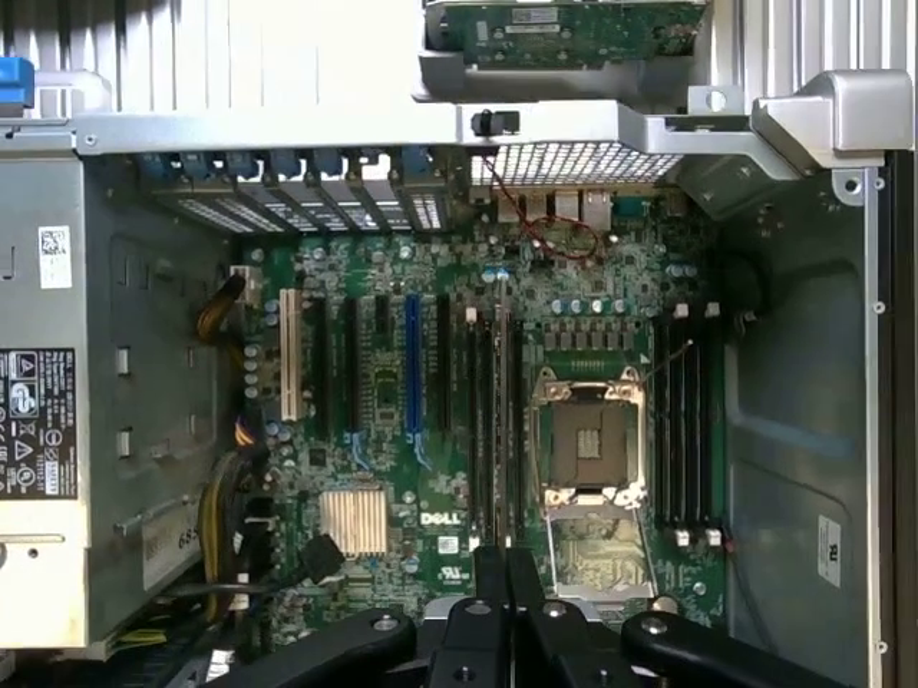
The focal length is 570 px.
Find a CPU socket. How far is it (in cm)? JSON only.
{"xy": [588, 426], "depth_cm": 38.0}
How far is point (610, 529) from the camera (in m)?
0.380
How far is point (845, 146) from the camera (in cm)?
22.6
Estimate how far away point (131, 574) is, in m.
0.269
